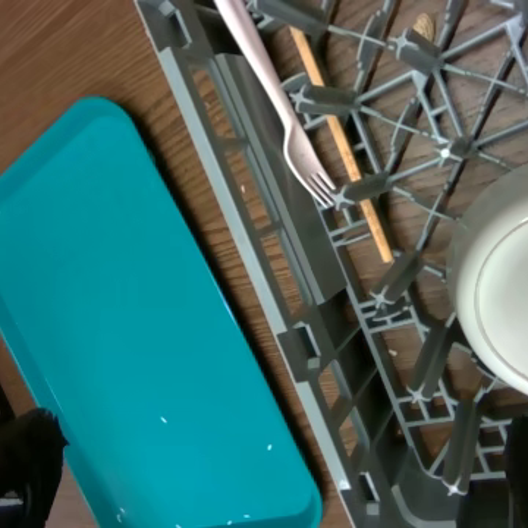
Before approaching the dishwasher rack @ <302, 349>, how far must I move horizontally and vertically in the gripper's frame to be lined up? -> Right 0.010 metres; down 0.086 metres
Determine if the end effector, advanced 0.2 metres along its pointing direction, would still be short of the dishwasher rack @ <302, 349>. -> No
